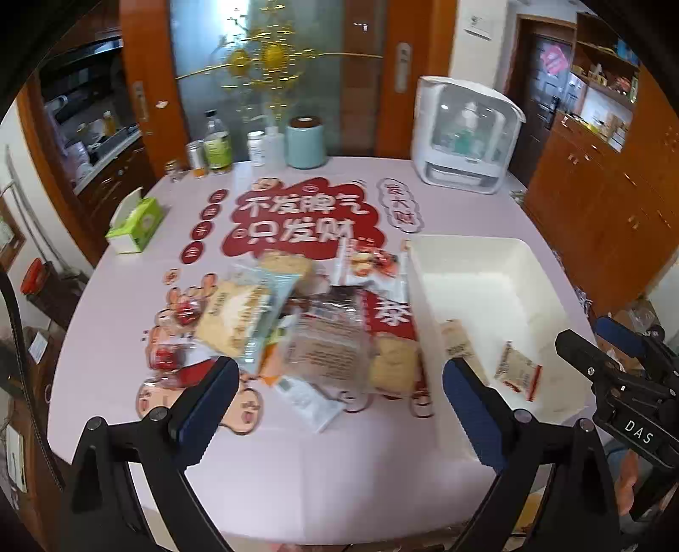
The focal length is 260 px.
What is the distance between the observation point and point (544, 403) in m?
0.282

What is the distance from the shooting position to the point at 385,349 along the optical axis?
327mm

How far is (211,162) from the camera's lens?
2.036ft

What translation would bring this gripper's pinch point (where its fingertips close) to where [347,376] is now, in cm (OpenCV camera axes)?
(1.1, 6.8, 16.2)

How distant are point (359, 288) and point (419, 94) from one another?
1.775ft

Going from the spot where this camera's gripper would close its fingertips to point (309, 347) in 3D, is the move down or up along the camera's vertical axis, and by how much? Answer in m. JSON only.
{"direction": "down", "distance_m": 0.035}

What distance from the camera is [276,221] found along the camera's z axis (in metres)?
0.517

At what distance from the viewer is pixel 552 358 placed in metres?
0.303

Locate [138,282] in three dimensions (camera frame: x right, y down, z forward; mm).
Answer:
(-400, -12, 413)

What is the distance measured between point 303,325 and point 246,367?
92 millimetres

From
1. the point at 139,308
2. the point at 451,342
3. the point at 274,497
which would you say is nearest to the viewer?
the point at 274,497

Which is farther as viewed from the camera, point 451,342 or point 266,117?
point 266,117

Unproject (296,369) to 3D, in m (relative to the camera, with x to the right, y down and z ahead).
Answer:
(-0.047, 0.095, 0.291)

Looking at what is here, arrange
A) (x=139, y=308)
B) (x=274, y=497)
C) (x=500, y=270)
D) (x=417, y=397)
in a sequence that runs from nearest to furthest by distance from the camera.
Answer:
(x=274, y=497)
(x=417, y=397)
(x=139, y=308)
(x=500, y=270)

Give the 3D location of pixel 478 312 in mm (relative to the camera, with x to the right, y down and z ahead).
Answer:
(235, 40, 388)

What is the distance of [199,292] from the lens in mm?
403

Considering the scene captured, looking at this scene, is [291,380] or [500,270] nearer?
[291,380]

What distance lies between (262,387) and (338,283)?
18.3cm

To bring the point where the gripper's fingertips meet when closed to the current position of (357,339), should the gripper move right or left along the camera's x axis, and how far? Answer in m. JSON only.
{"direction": "right", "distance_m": 0.025}

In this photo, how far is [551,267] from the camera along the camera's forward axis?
0.463 meters

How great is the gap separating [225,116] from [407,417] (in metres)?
0.856

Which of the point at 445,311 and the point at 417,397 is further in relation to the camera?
the point at 445,311

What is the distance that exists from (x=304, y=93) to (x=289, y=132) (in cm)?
15.0

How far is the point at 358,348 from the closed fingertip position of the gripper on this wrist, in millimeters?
192

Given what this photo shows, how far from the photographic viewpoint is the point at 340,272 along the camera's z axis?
1.281 feet

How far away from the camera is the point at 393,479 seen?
0.806 feet

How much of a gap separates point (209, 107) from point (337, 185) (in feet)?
1.569
